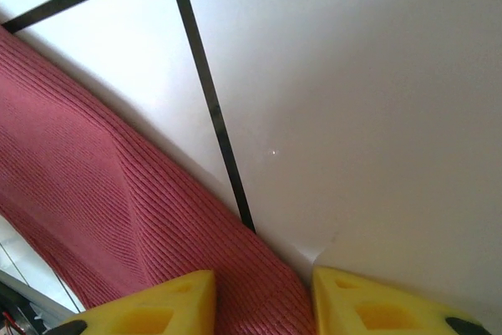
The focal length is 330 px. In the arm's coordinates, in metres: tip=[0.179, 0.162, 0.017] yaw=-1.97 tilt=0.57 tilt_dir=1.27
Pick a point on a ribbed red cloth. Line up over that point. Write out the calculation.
Ribbed red cloth: pixel (117, 218)
Where the gripper would land: (267, 278)
Gap right in the picture ≈ -0.076 m
Gap up in the picture ≈ -0.012 m (measured in the arm's xy plane; from this camera angle, the point appears above the landing spot)
Picture right, in the arm's axes = (cos(yaw), sin(yaw)) = (cos(-1.97), sin(-1.97)) = (-0.389, -0.921)
Picture up, in the arm's axes = (-sin(yaw), cos(yaw)) = (0.921, -0.389)
Move = gap right × picture right + gap up × picture up = -0.076 × (-0.389, -0.921) + (-0.012) × (0.921, -0.389) = (0.019, 0.075) m
New position = tip + move = (0.179, 0.162) + (0.019, 0.075) = (0.198, 0.237) m
Distance to move = √(0.019² + 0.075²) = 0.077 m
Already lined up (within 0.02 m)? 0.077 ≥ 0.02, so no
